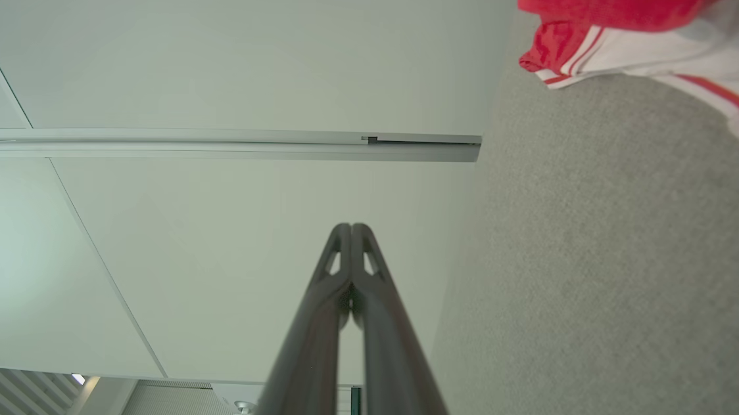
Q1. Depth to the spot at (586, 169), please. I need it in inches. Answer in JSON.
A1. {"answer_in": 7.9}

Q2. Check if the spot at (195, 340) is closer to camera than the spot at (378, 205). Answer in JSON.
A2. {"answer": false}

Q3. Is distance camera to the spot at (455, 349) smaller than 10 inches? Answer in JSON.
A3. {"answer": false}

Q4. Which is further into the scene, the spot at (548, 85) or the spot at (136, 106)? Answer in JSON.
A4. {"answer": "spot at (136, 106)"}

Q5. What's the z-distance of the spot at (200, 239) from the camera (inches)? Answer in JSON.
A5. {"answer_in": 33.8}

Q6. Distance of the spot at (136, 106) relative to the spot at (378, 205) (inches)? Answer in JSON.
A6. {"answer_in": 22.7}

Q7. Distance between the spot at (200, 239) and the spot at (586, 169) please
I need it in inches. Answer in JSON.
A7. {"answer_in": 35.1}

